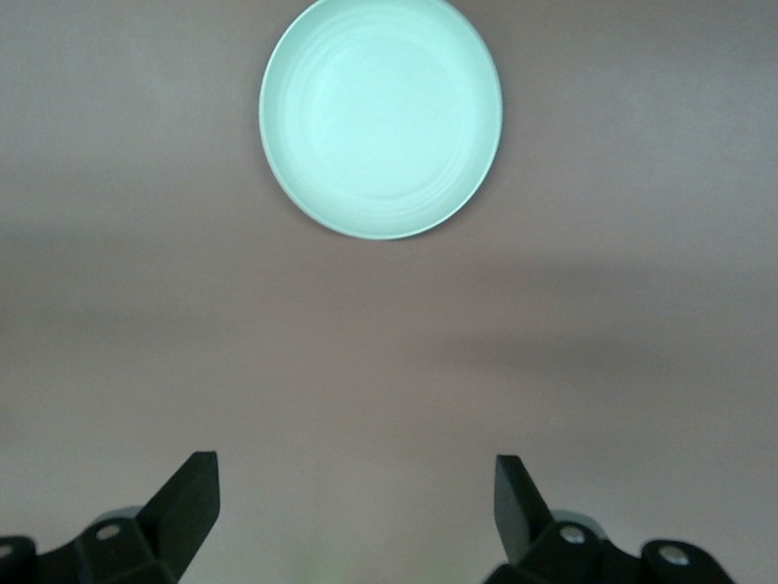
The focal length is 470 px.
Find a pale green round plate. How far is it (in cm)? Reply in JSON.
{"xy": [382, 97], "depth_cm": 45.1}
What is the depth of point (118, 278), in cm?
50.9
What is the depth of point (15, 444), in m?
0.568
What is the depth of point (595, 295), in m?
0.505
